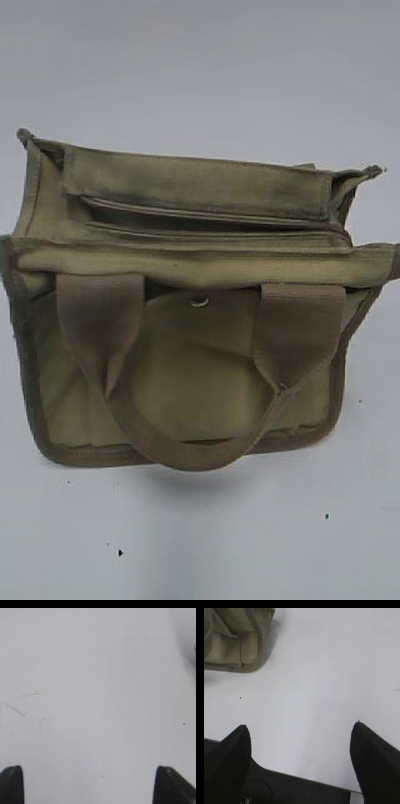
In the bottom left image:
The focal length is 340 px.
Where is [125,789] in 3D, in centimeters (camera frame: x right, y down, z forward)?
(2.6, 8.0, 32.9)

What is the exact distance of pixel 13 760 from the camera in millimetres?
347

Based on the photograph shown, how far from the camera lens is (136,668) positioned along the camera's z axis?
0.433m

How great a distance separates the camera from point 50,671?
1.403 feet

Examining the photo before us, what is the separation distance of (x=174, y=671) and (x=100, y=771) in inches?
6.64

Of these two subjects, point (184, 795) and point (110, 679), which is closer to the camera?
point (184, 795)

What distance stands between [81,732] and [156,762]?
0.277 ft

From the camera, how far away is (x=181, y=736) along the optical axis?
1.211 feet

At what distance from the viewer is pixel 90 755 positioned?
353 millimetres

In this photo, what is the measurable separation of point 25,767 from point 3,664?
156 mm

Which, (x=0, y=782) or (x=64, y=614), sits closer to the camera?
(x=0, y=782)

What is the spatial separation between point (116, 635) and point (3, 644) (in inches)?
6.15

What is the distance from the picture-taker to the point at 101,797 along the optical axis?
324mm

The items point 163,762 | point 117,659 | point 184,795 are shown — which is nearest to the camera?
point 184,795

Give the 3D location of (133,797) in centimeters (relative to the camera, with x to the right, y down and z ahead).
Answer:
(3.3, 8.6, 32.5)

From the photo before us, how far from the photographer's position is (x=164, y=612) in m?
0.507

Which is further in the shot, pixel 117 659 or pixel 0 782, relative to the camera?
pixel 117 659

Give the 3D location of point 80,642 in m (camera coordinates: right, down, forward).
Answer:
(-0.024, -0.087, 0.464)

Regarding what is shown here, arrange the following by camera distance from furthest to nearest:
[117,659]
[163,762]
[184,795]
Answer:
1. [117,659]
2. [163,762]
3. [184,795]

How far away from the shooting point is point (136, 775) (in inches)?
13.36

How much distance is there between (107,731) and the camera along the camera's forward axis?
14.62 inches

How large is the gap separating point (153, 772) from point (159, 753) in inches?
0.91
